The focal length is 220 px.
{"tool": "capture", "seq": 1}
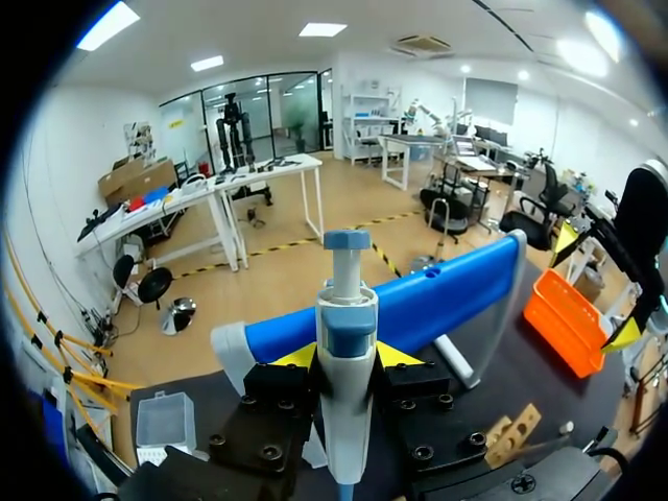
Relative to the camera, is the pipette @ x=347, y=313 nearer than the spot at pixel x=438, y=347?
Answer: yep
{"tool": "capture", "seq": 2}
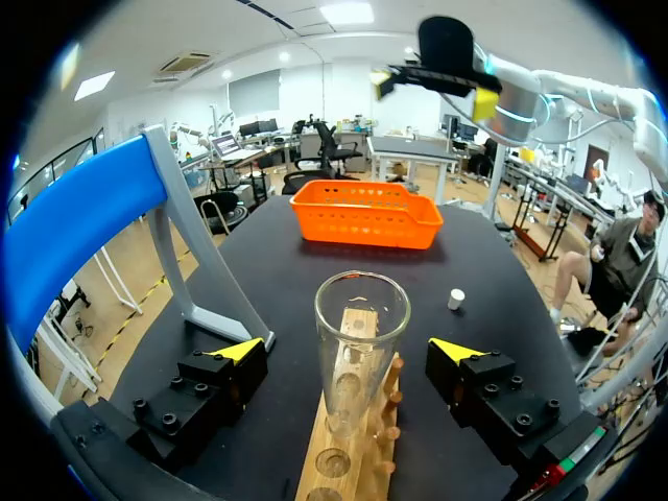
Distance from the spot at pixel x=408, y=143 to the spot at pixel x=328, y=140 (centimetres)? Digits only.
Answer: 94.1
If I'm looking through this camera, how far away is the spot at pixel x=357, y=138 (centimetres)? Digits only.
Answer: 322.4
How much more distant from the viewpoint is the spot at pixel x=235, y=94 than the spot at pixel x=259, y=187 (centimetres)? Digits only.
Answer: 162.1
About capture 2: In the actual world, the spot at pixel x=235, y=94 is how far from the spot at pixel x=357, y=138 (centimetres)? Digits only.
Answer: 402.7
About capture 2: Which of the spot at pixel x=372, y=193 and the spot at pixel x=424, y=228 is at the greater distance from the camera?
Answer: spot at pixel x=372, y=193
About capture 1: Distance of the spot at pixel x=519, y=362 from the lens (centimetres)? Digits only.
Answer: 31.7
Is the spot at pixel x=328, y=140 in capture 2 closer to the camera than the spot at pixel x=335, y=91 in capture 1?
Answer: yep
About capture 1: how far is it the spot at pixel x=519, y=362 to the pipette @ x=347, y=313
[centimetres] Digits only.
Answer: 47.2
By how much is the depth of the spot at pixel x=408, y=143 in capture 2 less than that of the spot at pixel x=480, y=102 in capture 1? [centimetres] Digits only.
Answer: 174.3
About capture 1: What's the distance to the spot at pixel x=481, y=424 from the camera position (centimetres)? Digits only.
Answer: 24.3
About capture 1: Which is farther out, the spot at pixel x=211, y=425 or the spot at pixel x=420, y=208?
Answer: spot at pixel x=420, y=208
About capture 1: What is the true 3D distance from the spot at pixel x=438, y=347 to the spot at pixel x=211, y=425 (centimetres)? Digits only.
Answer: 44.0
